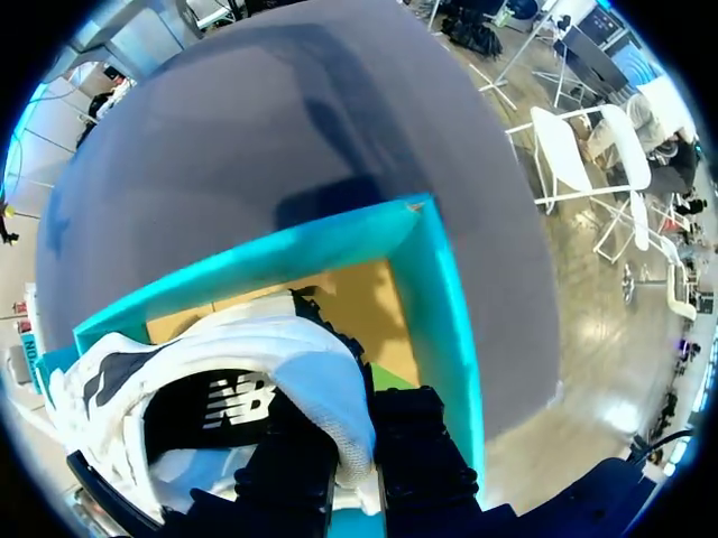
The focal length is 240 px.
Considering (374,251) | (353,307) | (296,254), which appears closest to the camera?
(296,254)

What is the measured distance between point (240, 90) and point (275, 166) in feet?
0.587

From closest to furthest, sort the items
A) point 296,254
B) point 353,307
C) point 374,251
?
point 296,254 → point 374,251 → point 353,307

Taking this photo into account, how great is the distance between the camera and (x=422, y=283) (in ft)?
0.498

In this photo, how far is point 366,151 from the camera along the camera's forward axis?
0.838 ft

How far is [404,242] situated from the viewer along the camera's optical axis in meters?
0.168

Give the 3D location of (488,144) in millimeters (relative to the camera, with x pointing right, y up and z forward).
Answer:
(185, 184, 260)

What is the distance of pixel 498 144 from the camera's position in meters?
0.261

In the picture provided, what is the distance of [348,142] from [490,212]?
19.7 centimetres

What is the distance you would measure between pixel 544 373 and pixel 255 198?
47.9 centimetres

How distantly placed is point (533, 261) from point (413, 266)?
22.4 centimetres

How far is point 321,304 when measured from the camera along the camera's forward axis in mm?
246

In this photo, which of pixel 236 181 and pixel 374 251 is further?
pixel 236 181

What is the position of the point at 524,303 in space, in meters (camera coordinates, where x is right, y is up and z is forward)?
(0.224, -0.038, 0.259)

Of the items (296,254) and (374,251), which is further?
(374,251)

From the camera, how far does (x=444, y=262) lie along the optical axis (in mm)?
113

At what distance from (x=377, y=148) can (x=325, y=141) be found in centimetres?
6.3

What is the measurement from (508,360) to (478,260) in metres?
0.145

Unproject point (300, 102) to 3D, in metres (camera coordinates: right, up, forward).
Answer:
(-0.078, 0.234, 0.254)

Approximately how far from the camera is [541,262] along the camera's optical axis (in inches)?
10.24

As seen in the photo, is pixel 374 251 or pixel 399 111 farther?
pixel 399 111

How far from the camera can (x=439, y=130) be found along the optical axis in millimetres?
258

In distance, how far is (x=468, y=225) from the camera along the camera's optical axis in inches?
10.13
